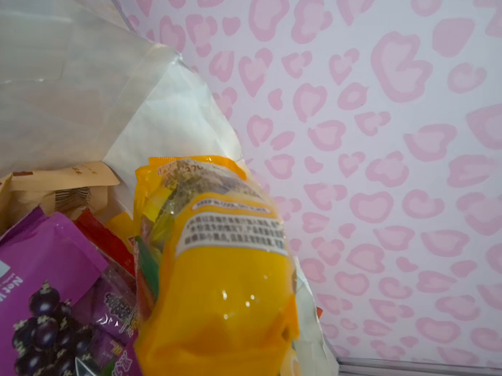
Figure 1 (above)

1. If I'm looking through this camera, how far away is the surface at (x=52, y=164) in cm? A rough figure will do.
18
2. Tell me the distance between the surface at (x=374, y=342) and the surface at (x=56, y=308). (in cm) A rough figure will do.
74
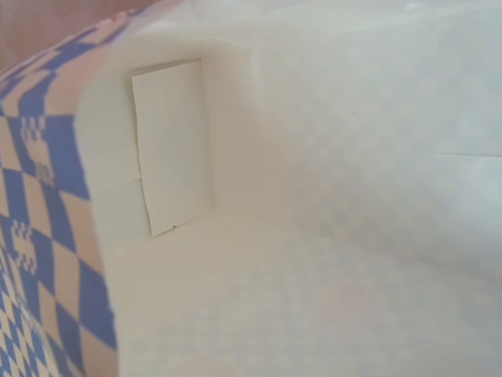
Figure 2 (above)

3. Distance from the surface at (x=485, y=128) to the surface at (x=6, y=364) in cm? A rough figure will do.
27
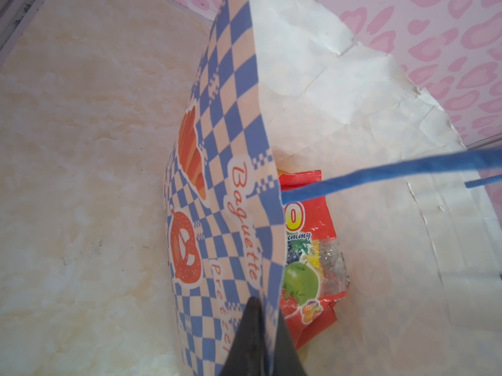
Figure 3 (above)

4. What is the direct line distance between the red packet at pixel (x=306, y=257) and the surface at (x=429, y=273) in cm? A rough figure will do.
12
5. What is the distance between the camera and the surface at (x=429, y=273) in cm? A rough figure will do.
20
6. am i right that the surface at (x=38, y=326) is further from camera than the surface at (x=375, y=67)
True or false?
true
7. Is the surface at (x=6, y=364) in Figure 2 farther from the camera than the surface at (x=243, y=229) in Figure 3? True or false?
true
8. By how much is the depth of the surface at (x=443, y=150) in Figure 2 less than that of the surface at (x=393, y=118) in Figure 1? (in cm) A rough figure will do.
17
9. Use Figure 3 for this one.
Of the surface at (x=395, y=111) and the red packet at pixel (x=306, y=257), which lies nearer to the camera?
surface at (x=395, y=111)
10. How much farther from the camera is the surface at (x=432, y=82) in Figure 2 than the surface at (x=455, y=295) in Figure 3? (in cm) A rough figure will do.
10
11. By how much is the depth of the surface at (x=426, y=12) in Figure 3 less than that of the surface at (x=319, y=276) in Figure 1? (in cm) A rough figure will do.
25
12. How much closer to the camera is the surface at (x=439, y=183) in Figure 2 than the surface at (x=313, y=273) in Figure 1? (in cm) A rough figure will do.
35
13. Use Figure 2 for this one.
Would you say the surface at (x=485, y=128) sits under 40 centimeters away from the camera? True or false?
true
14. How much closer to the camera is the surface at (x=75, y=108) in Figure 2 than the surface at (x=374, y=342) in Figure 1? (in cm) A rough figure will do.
60
